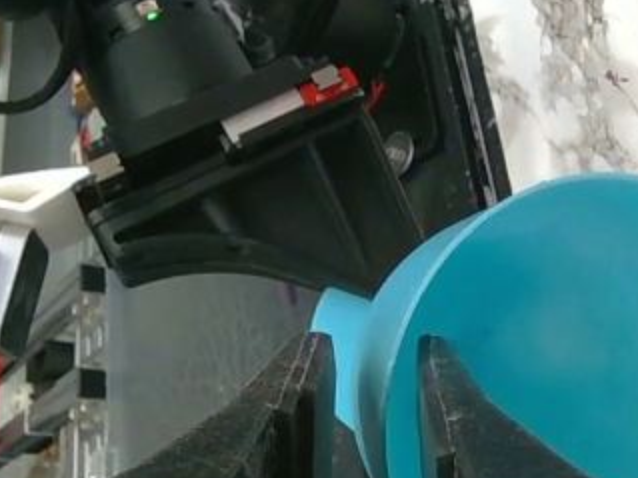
the depth at point (55,199)? Round it. Reply in plain English. Answer: Judging by eye, point (55,199) is 26 centimetres from the camera.
From this vantage point, how far off is point (221,219)? Round it. Reply in plain English. Answer: From the viewpoint of this photo, point (221,219) is 27 centimetres away.
Length of the straight line joining point (55,199) and point (443,409)? Round it. Reply in plain English. Answer: Straight-line distance, point (55,199) to point (443,409): 19 centimetres.
What distance is point (73,301) from the camera at? Round it. Reply in plain English. Answer: Point (73,301) has a depth from the camera of 88 centimetres.
Depth reading at point (195,239)? Round it. Reply in plain English. Answer: The range from the camera to point (195,239) is 26 centimetres.
distance from camera to point (193,25)? Round it. Reply in plain English. Answer: From the viewpoint of this photo, point (193,25) is 28 centimetres away.
Farther one, point (443,409) or point (111,153)? Reply in plain English. Answer: Ranking point (443,409) and point (111,153) by depth, the farther comes out as point (111,153).
